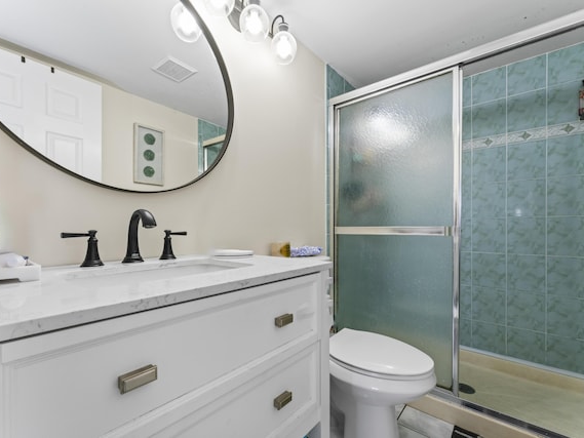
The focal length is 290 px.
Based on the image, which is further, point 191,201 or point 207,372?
point 191,201

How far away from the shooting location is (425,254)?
5.11ft

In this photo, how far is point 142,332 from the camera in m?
0.48

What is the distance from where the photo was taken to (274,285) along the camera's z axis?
0.73m

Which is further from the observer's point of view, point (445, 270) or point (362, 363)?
point (445, 270)

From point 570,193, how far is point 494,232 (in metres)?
0.48

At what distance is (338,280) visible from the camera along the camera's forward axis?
6.51 feet

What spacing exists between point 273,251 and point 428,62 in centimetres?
172

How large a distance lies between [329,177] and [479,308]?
1.48 m

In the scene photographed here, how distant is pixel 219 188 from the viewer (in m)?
1.28

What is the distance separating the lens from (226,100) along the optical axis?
1289 mm

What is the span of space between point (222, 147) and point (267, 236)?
0.50 meters

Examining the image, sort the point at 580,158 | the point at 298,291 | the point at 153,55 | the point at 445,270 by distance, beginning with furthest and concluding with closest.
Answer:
the point at 580,158, the point at 445,270, the point at 153,55, the point at 298,291

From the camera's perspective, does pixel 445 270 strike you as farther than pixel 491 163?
No

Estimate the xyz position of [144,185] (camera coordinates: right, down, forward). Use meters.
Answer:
(-0.52, -0.12, 1.02)

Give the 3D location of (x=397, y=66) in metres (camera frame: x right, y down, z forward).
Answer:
(0.76, -1.09, 2.05)

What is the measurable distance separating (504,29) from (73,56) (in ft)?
6.96

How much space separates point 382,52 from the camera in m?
1.89

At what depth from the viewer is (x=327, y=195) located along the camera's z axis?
200cm

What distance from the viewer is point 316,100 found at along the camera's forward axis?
6.31 feet

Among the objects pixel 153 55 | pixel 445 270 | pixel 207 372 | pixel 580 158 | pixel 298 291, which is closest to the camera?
pixel 207 372

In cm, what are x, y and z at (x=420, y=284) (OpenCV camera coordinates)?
(71, 36, 158)

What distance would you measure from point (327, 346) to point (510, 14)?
194 cm
